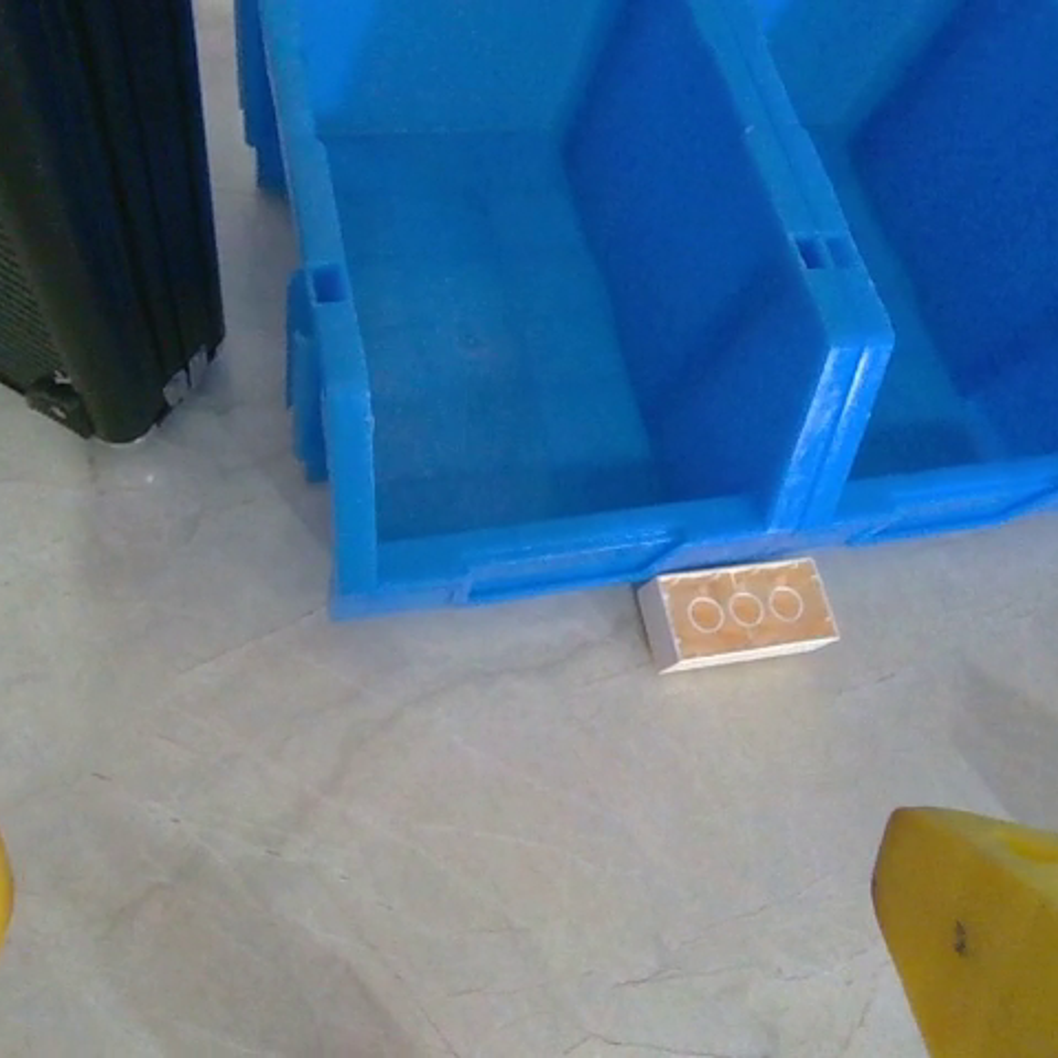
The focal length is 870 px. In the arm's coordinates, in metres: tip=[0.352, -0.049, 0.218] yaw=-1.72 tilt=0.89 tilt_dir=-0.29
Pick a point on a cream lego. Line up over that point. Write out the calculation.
Cream lego: pixel (739, 613)
Spot straight below the gripper: (328, 898)
Error right in the image ≈ 0.140 m
Error up in the image ≈ 0.093 m
Image right, in the arm's axes = (cos(yaw), sin(yaw)) = (cos(-1.72), sin(-1.72)) = (-0.149, -0.989)
Image up, in the arm's axes = (-sin(yaw), cos(yaw)) = (0.989, -0.149)
Move = error right × image right + error up × image up = 0.140 × (-0.149, -0.989) + 0.093 × (0.989, -0.149) = (0.071, -0.152) m
Target = tip + move = (0.352, -0.049) + (0.071, -0.152) = (0.423, -0.201) m
Length of the move = √(0.071² + (-0.152)²) = 0.168 m
Lined up before the move (within 0.02 m)? 0.168 ≥ 0.02, so no
